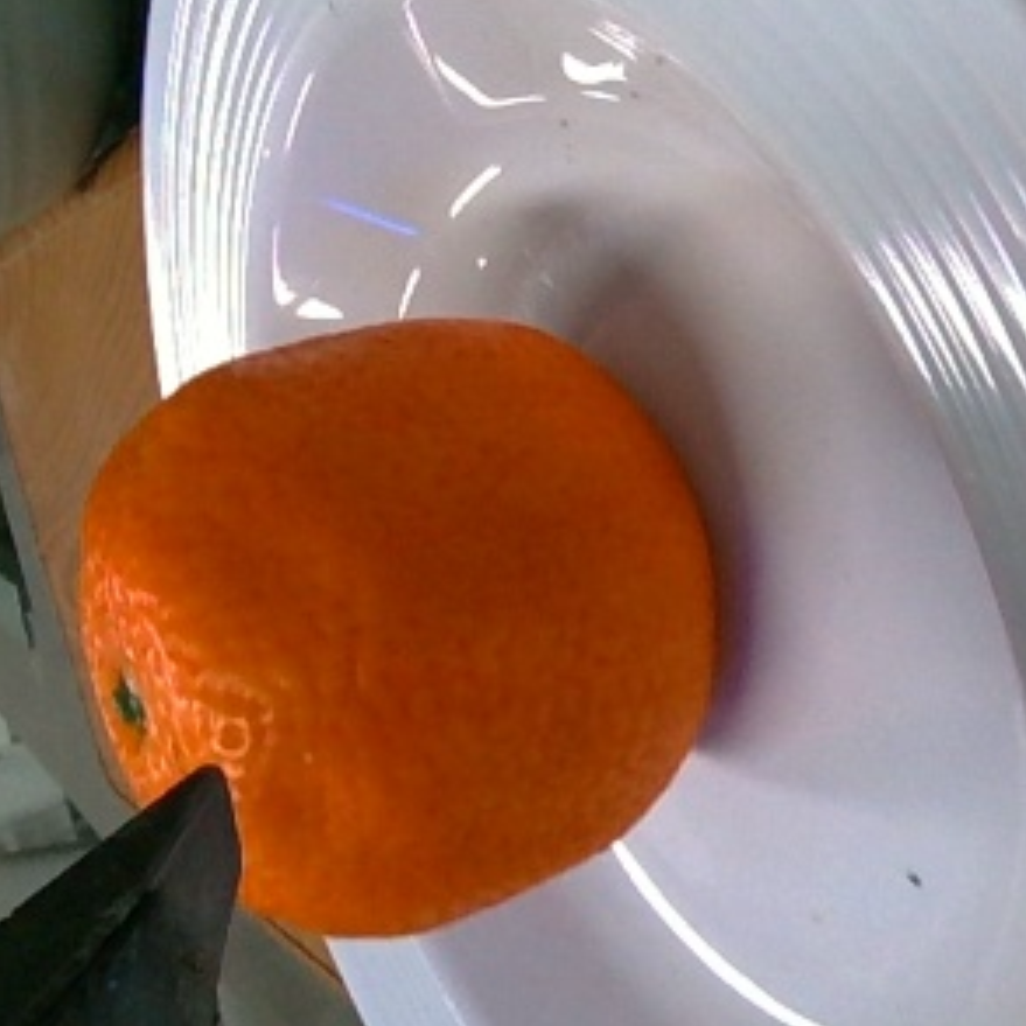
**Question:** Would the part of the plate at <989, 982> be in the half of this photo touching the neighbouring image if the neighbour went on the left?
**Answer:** No.

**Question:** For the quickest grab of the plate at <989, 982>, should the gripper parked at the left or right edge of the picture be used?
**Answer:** Right.

